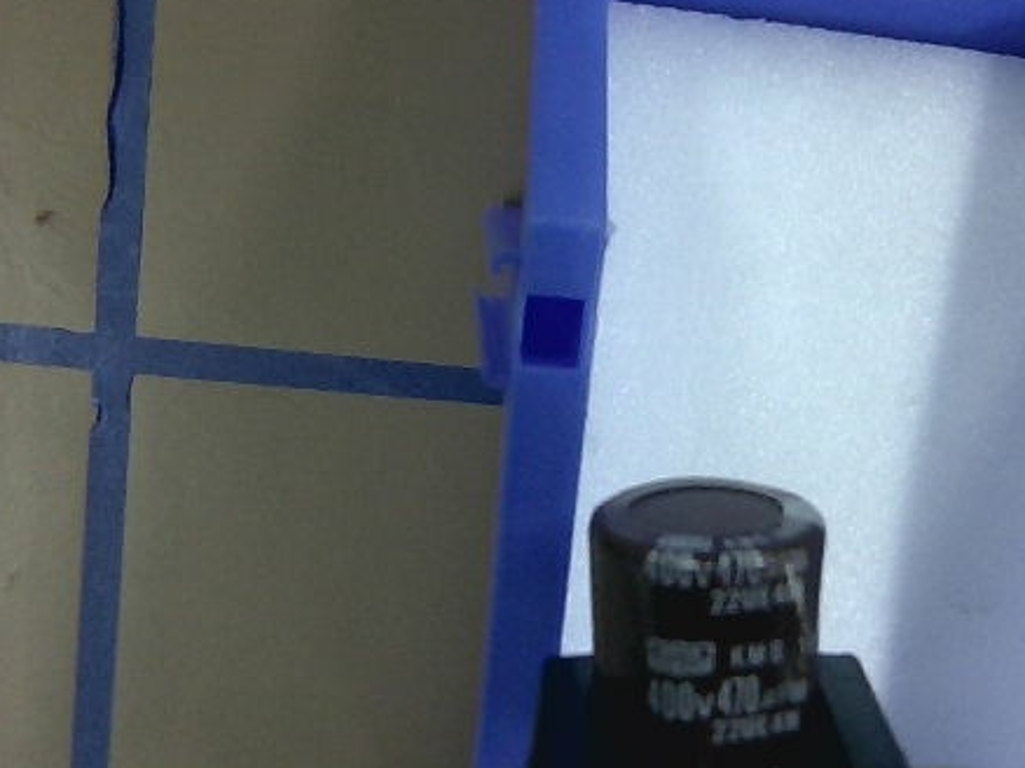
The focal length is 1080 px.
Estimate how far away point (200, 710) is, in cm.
29.7
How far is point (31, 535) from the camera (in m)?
0.28
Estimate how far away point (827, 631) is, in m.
0.30
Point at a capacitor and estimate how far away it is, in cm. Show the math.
Position in the image: (703, 565)
Edges: (597, 681), (813, 681)
Size in pixels = 813 - 597 = 216 px
Real size ≈ 2.7 cm
Depth = focal length · real size / size in pixels = 1080 · 2.7 / 216 = 13.5 cm
